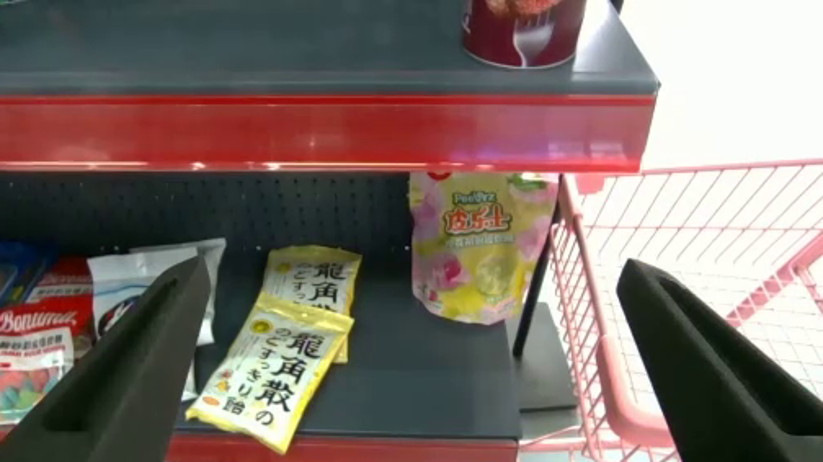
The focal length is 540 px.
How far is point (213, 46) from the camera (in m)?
0.319
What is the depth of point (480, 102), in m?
0.280
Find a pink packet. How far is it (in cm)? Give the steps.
Pixel: (480, 237)
Opposite edges: (412, 248), (542, 248)
Size in the image = 542 - 412 = 130 px
Actual size ≈ 15.8 cm
Distance = focal length × actual size / size in the image = 540 × 15.8 / 130 = 65.6 cm
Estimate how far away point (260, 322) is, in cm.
68.6
